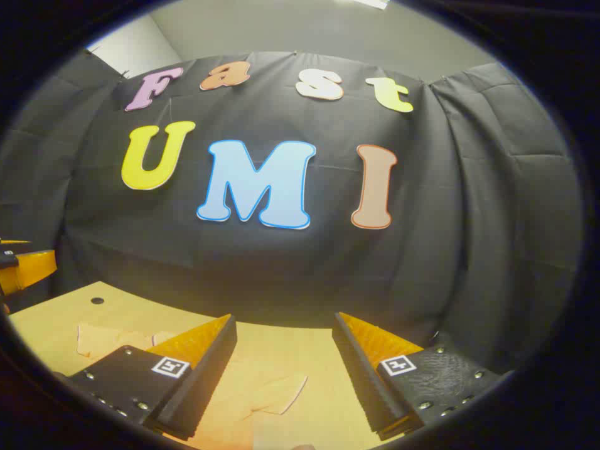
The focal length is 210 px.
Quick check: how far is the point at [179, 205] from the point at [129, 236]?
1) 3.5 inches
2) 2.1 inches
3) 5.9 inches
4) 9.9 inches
4
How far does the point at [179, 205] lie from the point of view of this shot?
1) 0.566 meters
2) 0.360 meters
1
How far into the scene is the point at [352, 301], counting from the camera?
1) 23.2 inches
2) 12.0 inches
1
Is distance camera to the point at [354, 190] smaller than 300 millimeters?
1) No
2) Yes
1
